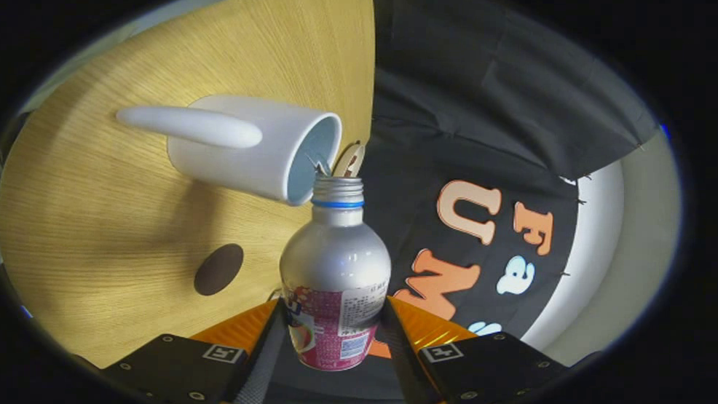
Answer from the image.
- From where the camera sits, does the bottle at (335, 266) lie nearer than point (419, 356)? True or false?
- False.
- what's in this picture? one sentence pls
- A wide-angle gripper view shows a silver metal bottle held between the jaws, with a white mug on a wood-grain surface and colourful letters on black fabric.
- I'm wondering how far point (357, 209) is from point (338, 241). Measure in centimetres.
- Approximately 2.0 cm.
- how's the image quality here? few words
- Fairly sharp, fisheye distortion, dark corners
- What's the length of the vector from point (151, 289) to the bottle at (335, 266) (centimetres)?
- Approximately 14.5 cm.
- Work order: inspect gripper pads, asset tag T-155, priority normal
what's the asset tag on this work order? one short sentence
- The asset tag is T-155.
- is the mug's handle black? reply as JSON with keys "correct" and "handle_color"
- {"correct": false, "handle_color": "white"}
- i need the depth for point (338, 241)
Measure in centimetres.
- Approximately 10.9 cm.
